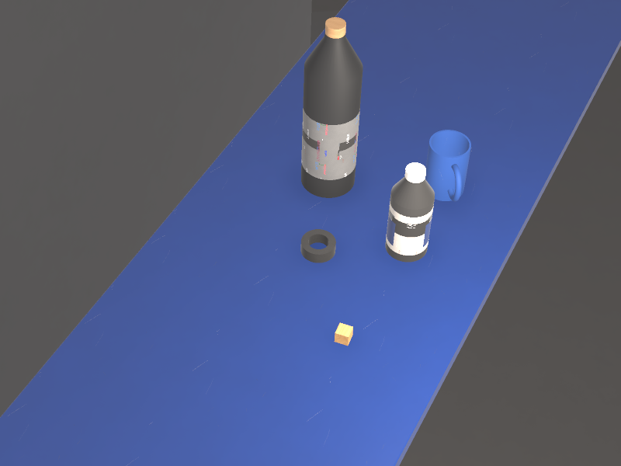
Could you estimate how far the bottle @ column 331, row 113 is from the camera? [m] ~1.76 metres
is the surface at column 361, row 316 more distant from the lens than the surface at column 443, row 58 Nope
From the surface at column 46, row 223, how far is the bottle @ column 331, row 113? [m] ~0.63 metres
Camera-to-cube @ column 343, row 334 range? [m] ~1.67 metres
